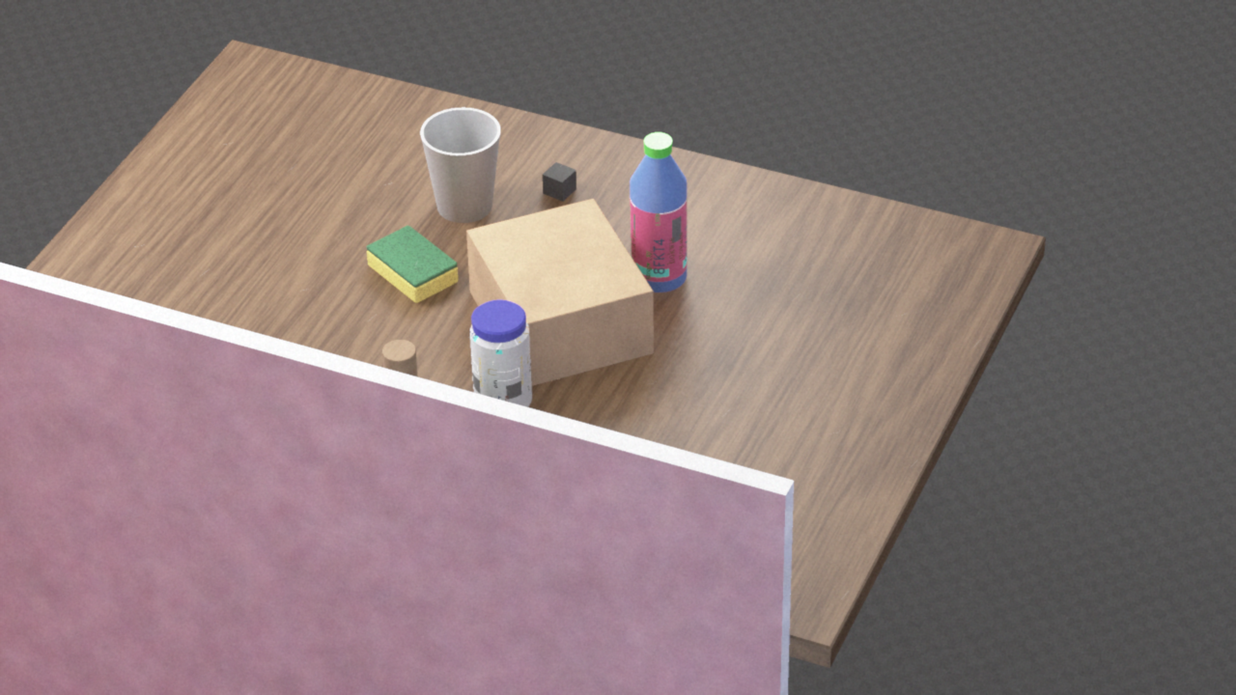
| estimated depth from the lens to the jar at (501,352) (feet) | 11 |
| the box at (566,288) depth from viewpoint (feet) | 11 |
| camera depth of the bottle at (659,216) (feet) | 11 |
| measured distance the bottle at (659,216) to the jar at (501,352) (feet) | 1 |
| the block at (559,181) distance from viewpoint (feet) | 12 |
